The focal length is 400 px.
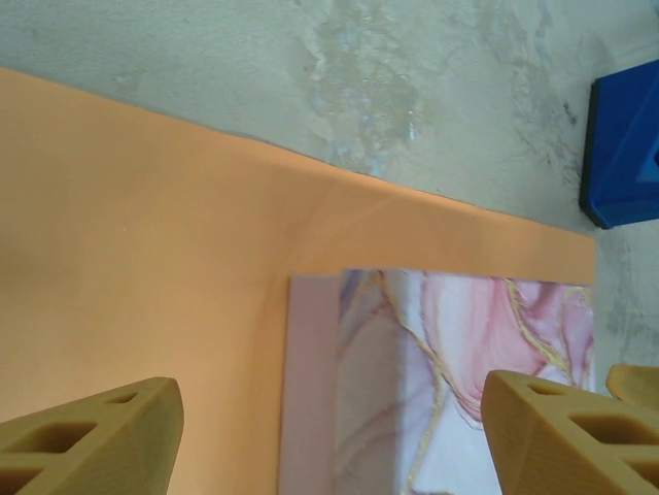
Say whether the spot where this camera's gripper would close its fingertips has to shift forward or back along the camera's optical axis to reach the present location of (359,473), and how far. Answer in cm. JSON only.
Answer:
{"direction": "forward", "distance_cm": 3.9}

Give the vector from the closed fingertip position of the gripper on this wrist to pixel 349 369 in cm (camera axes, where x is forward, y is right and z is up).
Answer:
(4.7, 0.8, -0.9)

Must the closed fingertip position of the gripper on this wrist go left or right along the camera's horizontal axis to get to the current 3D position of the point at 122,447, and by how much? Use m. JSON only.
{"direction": "left", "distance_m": 0.037}

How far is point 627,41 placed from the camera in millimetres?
502

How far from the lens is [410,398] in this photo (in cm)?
12.5

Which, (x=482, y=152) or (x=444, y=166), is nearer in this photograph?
(x=444, y=166)

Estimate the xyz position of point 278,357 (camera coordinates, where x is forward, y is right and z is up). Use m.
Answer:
(0.174, -0.020, -0.049)

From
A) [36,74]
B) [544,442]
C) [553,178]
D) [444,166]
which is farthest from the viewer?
[553,178]

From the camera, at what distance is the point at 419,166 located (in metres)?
0.238

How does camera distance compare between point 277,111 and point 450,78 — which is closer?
point 277,111

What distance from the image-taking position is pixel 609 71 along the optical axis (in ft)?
1.496

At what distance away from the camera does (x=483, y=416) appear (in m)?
0.095

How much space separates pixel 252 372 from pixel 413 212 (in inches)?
4.99

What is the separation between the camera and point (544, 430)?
0.069m

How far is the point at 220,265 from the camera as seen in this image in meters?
0.159

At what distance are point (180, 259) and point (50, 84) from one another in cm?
7.0

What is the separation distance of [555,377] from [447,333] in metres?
0.088

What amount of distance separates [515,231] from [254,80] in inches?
8.99

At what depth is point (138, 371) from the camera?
0.456 feet

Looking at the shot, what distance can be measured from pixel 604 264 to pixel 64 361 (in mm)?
478

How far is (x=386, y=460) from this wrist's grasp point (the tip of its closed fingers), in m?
0.049

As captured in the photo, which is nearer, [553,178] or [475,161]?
[475,161]

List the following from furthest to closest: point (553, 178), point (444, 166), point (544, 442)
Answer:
1. point (553, 178)
2. point (444, 166)
3. point (544, 442)

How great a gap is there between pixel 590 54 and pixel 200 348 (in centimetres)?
48.9

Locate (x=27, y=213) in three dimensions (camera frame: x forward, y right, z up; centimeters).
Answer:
(12.2, -9.1, 0.9)

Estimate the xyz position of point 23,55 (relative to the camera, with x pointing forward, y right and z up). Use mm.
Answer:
(123, -93, 58)

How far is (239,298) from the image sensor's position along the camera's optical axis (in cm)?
16.4
